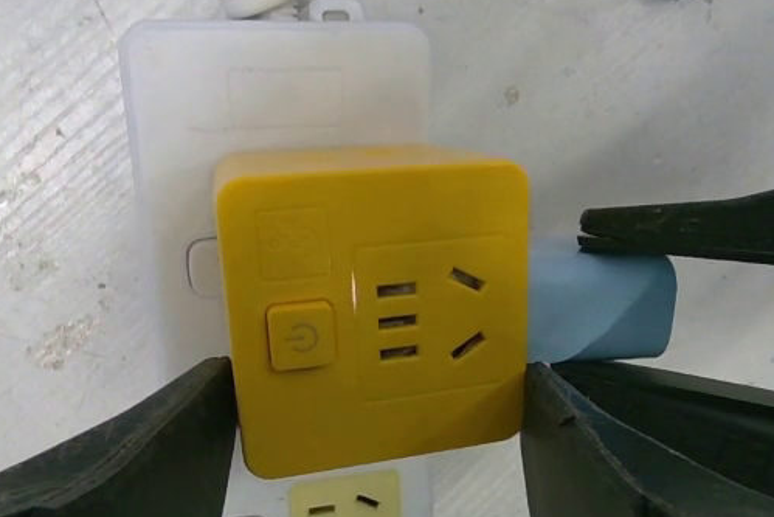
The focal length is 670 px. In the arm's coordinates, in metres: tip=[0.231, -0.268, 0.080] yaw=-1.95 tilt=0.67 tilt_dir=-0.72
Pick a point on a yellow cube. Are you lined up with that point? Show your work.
Yellow cube: pixel (366, 305)
Spot straight below the gripper: (376, 373)
Offset right in the picture ≈ -0.005 m
Offset up in the picture ≈ 0.021 m
Picture right, in the arm's axes = (cos(yaw), sin(yaw)) = (cos(-1.95), sin(-1.95)) = (-0.370, -0.929)
Picture up, in the arm's axes = (-sin(yaw), cos(yaw)) = (0.929, -0.370)
Move = offset right × picture right + offset up × picture up = -0.005 × (-0.370, -0.929) + 0.021 × (0.929, -0.370) = (0.021, -0.003) m
Goal = tip + move = (0.231, -0.268) + (0.021, -0.003) = (0.252, -0.271) m
Length of the move = √(0.021² + (-0.003)²) = 0.021 m
Lined up (within 0.02 m)? 0.021 ≥ 0.02, so no
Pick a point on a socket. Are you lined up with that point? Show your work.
Socket: pixel (273, 87)
Spot straight below the gripper: (376, 373)
Offset right in the picture ≈ -0.017 m
Offset up in the picture ≈ 0.062 m
Picture right, in the arm's axes = (cos(yaw), sin(yaw)) = (cos(-1.95), sin(-1.95)) = (-0.370, -0.929)
Picture up, in the arm's axes = (-sin(yaw), cos(yaw)) = (0.929, -0.370)
Move = offset right × picture right + offset up × picture up = -0.017 × (-0.370, -0.929) + 0.062 × (0.929, -0.370) = (0.064, -0.007) m
Goal = tip + move = (0.231, -0.268) + (0.064, -0.007) = (0.295, -0.275) m
Length of the move = √(0.064² + (-0.007)²) = 0.064 m
Lined up (within 0.02 m)? 0.064 ≥ 0.02, so no
